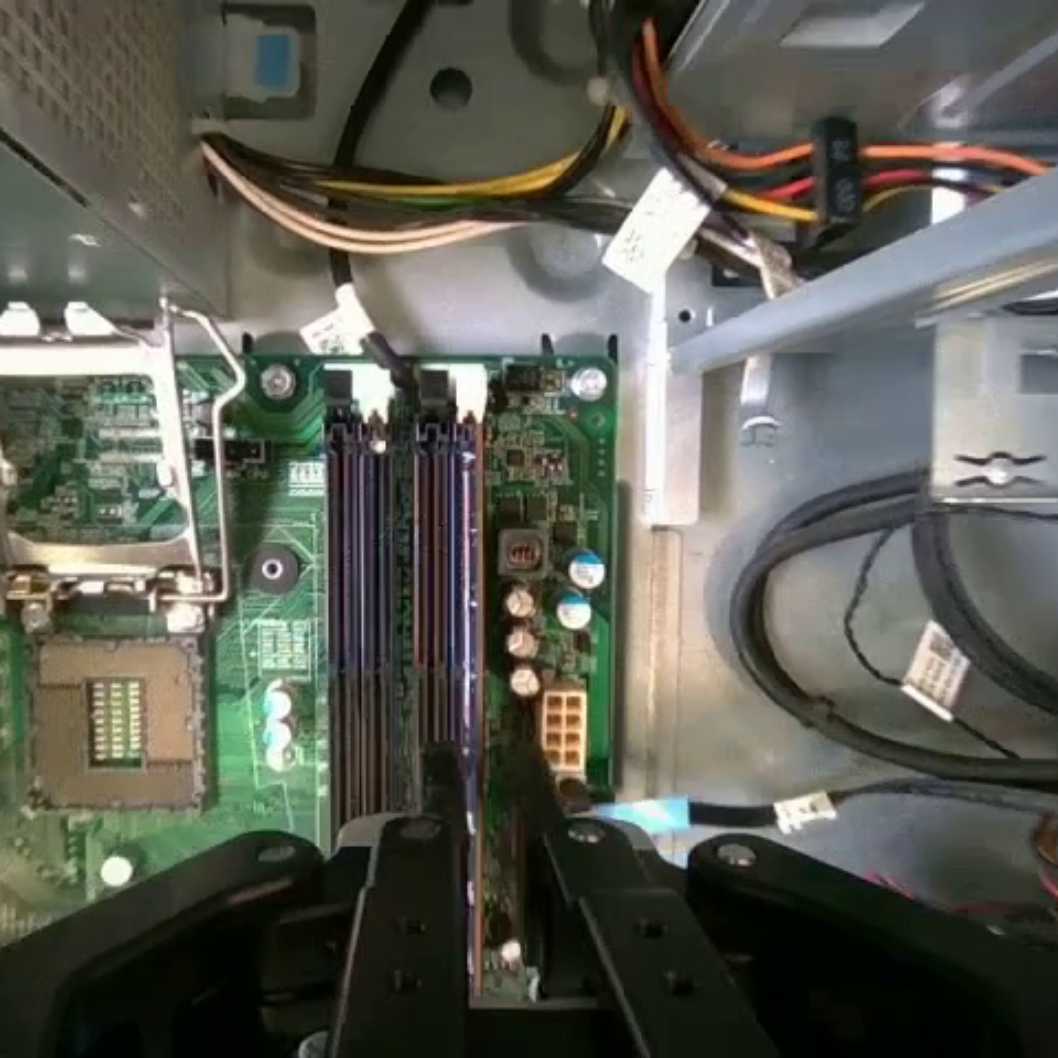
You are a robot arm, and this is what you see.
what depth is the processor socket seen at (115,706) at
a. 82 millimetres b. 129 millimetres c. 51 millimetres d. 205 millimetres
d.
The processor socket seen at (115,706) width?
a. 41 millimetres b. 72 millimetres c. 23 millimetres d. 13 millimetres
a.
